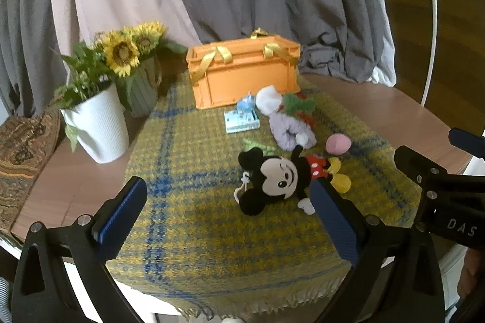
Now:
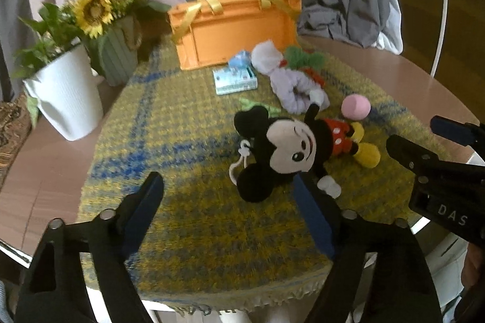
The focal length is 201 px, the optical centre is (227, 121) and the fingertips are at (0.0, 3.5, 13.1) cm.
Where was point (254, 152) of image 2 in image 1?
[252, 180]
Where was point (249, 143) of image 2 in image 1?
[248, 174]
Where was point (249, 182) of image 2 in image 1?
[248, 201]
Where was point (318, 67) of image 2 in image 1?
[309, 111]
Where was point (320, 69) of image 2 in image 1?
[311, 112]
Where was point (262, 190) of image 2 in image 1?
[257, 206]
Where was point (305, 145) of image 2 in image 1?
[288, 176]
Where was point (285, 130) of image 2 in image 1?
[274, 166]
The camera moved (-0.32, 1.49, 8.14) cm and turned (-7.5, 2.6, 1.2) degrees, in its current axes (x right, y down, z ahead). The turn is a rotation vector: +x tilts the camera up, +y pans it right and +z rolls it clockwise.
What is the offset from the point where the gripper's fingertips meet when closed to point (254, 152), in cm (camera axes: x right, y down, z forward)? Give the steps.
In image 1: (252, 180)
Lens distortion: small
Without the rotation = (252, 180) rotated by (7.5, -2.6, -1.2) degrees = (243, 152)
Shift in x = 243 - 254 = -11 px
Pixels from centre = 243 - 227 = 16 px
Depth = (focal length * move right - pixels from centre * move ahead) / shift = (201 * (-0.32) - 16 * 8.14) / (-11) = (-64.32 - 130.24) / (-11) = -194.56 / (-11) = 17.7 cm
Right of the camera = (x - centre x) * depth / focal length = (254 - 227) * 17.7 / 201 = 2.4 cm
Down from the camera = (y - centre y) * depth / focal length = (152 - 121) * 17.7 / 201 = 2.7 cm
From the fingertips = (right, down, depth) - fingertips = (2.4, 2.7, 17.7) - (0.0, 3.5, 13.1) = (2.4, -0.8, 4.6) cm
Would the fingertips close on that exact spot? no
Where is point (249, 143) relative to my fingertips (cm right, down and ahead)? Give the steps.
In image 1: (248, 174)
Lens distortion: too large to triangulate
Estimated depth ~ 18.7 cm
Right of the camera ~ 2.0 cm
Down from the camera ~ 2.2 cm
From the fingertips = (right, down, depth) - fingertips = (2.0, 2.2, 18.7) - (0.0, 3.5, 13.1) = (2.0, -1.3, 5.6) cm
Would the fingertips close on that exact spot? no
